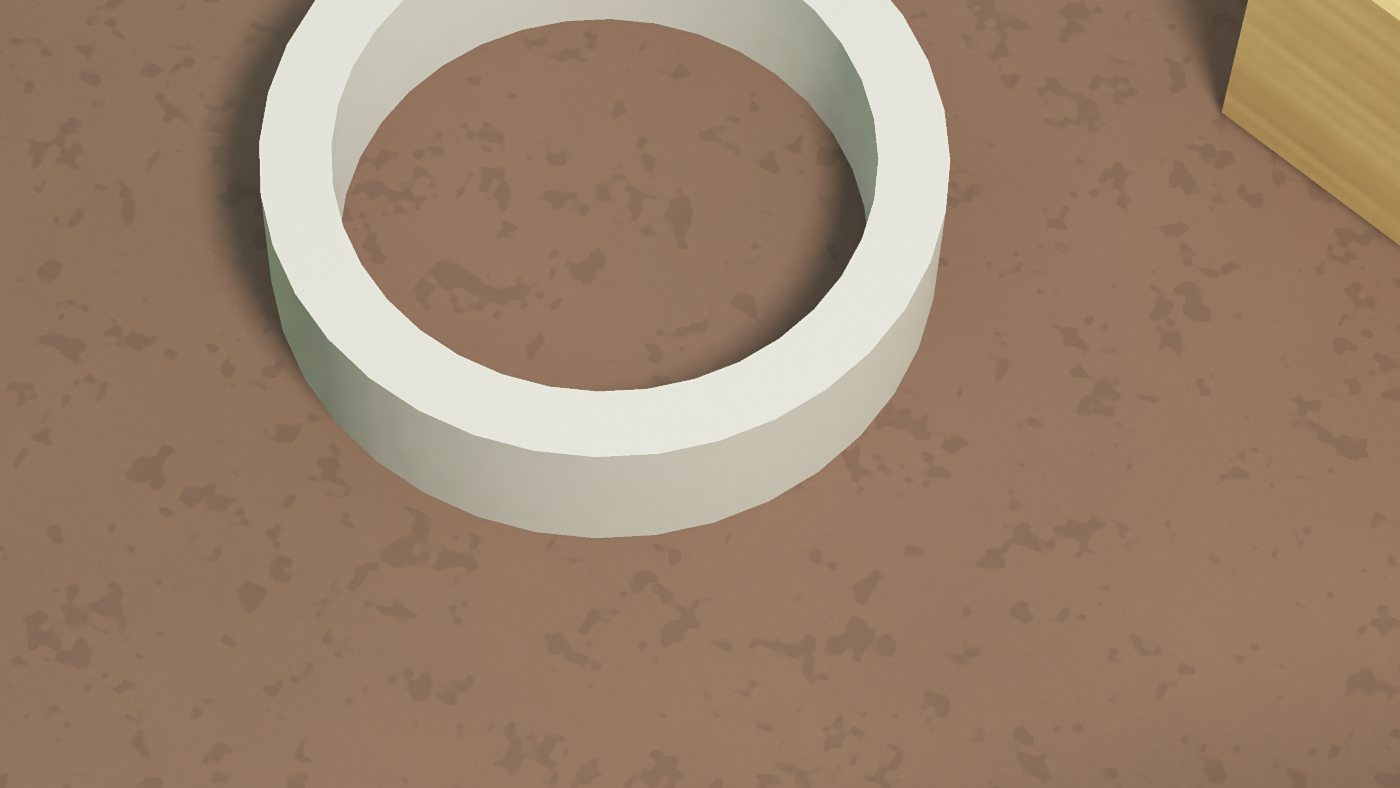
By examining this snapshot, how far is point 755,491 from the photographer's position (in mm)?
613

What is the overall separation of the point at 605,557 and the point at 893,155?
69 millimetres

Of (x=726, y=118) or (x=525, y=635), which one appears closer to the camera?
(x=525, y=635)

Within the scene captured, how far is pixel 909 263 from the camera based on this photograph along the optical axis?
609 millimetres

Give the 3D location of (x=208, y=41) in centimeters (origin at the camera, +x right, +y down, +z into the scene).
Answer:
(-7.2, -5.2, 65.2)

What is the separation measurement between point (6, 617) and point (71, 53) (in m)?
0.092

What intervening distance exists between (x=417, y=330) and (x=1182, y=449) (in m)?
0.109

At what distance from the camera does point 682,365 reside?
2.061 feet

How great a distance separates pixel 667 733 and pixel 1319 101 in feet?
0.426

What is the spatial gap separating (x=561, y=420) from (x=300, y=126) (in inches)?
2.32

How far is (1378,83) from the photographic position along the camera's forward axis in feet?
2.015

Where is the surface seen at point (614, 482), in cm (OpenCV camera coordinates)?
(-1.2, 1.2, 60.0)

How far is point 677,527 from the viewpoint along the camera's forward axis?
2.017ft

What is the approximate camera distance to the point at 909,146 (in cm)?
61.8

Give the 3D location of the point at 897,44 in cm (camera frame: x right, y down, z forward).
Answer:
(2.8, -4.9, 62.6)

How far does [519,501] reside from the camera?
1.995ft

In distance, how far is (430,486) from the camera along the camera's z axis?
0.615 metres

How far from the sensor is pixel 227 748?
1.962 ft

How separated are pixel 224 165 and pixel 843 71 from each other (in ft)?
0.298
